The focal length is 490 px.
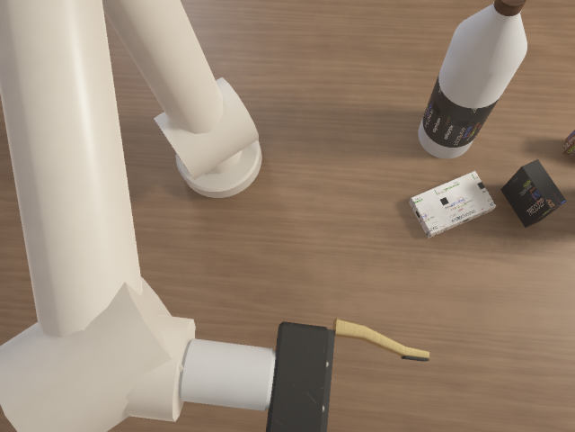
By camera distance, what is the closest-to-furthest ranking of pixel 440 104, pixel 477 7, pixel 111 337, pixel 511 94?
pixel 111 337 → pixel 440 104 → pixel 511 94 → pixel 477 7

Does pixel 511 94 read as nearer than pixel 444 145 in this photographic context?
No

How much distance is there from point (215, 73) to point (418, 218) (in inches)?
17.35

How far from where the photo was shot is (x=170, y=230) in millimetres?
795

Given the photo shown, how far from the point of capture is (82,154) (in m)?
0.356

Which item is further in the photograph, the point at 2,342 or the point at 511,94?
the point at 511,94

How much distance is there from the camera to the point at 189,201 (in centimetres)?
81.0

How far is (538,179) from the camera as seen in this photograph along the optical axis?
0.687m

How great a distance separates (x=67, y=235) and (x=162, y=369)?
0.121m

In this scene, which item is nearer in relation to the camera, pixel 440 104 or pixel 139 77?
pixel 440 104

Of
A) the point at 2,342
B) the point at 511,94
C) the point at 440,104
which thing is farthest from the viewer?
the point at 511,94

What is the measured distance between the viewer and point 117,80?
0.897 m

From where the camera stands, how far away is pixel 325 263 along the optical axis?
760 mm

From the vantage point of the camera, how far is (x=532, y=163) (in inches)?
27.39

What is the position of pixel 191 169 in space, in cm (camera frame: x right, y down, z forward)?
(-13.5, -6.5, 69.4)

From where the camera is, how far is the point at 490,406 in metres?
0.679

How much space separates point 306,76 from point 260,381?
0.619 m

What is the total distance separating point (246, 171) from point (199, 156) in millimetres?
113

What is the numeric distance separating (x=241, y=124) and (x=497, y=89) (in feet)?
1.111

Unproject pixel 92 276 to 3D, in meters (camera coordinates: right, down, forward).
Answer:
(-0.144, 0.045, 0.363)

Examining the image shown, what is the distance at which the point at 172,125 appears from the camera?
2.214 feet

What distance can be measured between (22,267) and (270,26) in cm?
60.1

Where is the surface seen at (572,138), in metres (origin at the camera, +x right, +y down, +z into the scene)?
(0.444, -0.121, 0.766)
